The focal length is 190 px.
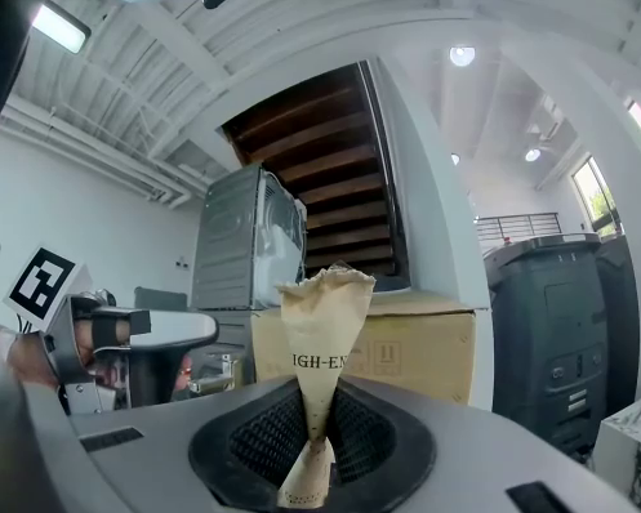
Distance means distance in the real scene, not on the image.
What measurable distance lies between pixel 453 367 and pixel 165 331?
417mm

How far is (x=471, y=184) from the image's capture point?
11.645 ft

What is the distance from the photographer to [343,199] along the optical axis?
1859 mm

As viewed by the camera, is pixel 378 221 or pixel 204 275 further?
pixel 378 221

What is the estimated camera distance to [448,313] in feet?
0.957

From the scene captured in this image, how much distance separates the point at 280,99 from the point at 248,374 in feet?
6.202

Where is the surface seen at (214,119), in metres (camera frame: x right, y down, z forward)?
(-0.849, -1.123, 1.320)

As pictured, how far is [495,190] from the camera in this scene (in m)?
3.290

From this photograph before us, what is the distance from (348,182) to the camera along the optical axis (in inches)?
69.77

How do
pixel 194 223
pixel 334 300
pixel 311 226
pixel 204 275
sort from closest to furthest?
1. pixel 334 300
2. pixel 204 275
3. pixel 311 226
4. pixel 194 223

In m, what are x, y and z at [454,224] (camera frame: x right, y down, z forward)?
(0.426, -0.109, 0.548)

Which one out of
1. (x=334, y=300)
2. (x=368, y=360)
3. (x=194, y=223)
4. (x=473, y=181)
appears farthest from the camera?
(x=473, y=181)

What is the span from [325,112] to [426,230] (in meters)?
1.253

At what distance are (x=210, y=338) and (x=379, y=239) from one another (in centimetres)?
201.9

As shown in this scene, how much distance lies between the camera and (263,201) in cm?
101.9

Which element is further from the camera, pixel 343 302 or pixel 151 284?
pixel 151 284

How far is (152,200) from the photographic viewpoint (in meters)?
1.984

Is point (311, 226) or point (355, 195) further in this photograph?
point (311, 226)

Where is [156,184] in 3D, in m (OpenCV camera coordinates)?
(-1.853, -0.851, 1.814)

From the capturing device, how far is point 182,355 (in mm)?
142

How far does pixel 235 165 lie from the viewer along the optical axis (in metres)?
1.814

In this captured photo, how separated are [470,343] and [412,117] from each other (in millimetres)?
895

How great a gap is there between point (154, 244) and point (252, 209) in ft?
6.268
